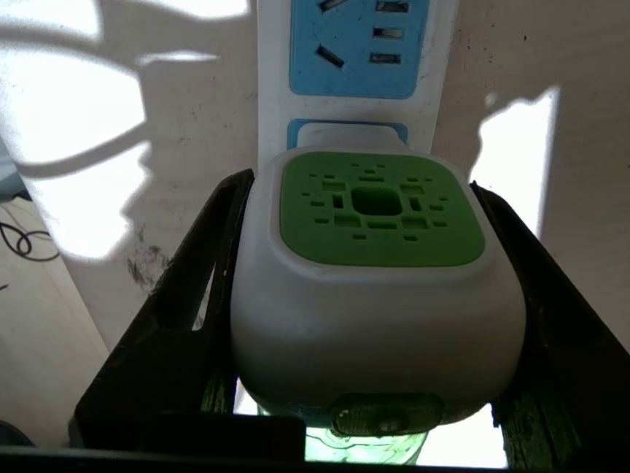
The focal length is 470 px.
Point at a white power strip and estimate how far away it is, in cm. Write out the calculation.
Location: (286, 106)
Opposite edges: (258, 58), (447, 58)
Size in the image = 447 - 258 = 189 px
True size: about 6.1 cm
Depth = focal length * true size / size in the image = 470 * 6.1 / 189 = 15.2 cm
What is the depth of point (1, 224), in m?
1.031
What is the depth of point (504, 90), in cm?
16.8
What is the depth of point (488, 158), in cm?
18.4
